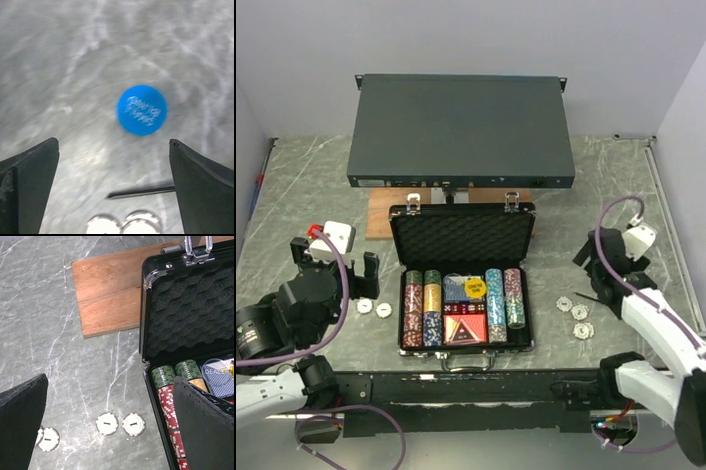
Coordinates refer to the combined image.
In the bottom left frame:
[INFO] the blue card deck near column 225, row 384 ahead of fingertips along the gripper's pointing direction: 11.0 centimetres
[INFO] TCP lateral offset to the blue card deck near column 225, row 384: right by 18.9 centimetres
